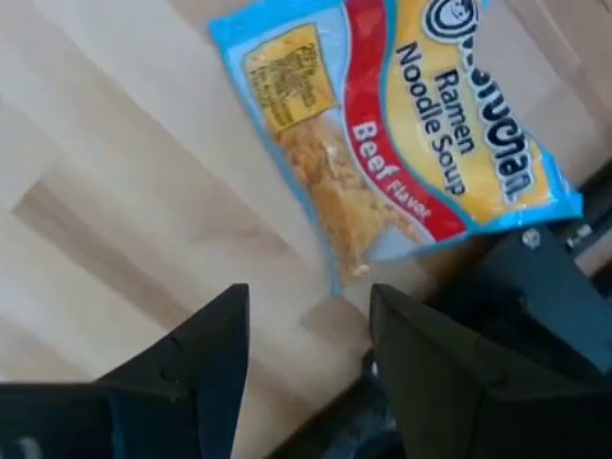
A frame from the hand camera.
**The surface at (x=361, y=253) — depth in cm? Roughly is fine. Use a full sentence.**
The camera's distance to the surface at (x=361, y=253) comes out to 20 cm.

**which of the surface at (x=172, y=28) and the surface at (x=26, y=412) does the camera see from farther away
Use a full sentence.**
In terms of distance to the camera, between the surface at (x=172, y=28) and the surface at (x=26, y=412) the larger belongs to the surface at (x=172, y=28).

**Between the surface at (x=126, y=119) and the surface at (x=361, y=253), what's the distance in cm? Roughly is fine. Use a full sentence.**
A straight line from the surface at (x=126, y=119) to the surface at (x=361, y=253) would be 13 cm long.

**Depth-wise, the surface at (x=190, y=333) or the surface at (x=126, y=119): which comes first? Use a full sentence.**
Of the surface at (x=190, y=333) and the surface at (x=126, y=119), the one in front from the camera's view is the surface at (x=190, y=333).

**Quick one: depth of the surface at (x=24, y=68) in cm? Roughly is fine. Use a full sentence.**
The depth of the surface at (x=24, y=68) is 18 cm.

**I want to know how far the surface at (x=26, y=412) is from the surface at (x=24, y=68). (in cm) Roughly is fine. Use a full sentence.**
The surface at (x=26, y=412) and the surface at (x=24, y=68) sit about 20 cm from each other.

